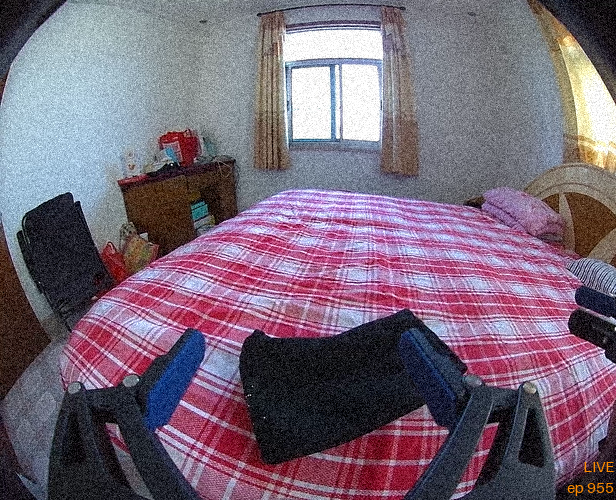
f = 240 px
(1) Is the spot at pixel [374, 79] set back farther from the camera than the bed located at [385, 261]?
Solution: Yes
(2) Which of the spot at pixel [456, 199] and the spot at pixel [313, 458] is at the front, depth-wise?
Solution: It looks like the spot at pixel [313, 458] is nearer.
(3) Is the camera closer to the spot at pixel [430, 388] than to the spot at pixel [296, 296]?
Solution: Yes
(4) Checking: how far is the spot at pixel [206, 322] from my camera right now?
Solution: About 36.7 cm from the camera.
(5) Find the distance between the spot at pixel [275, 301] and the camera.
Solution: Approximately 43.4 cm.
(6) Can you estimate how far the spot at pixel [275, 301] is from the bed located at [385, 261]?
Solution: Around 31.7 cm.
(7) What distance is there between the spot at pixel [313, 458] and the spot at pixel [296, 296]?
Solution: They're about 30.2 cm apart.
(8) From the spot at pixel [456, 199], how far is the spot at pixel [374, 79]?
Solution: Approximately 147.4 cm.
